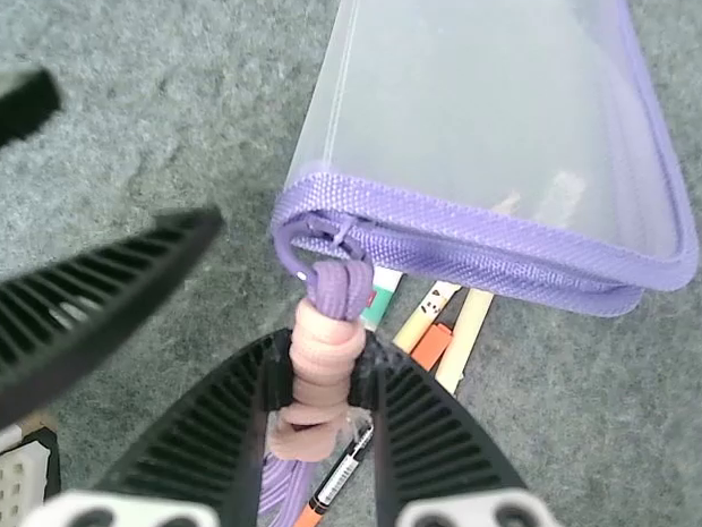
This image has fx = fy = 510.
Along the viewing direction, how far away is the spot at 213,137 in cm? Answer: 27.0 cm
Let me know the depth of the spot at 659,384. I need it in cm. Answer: 26.5 cm
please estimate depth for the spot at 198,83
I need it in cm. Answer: 27.0 cm
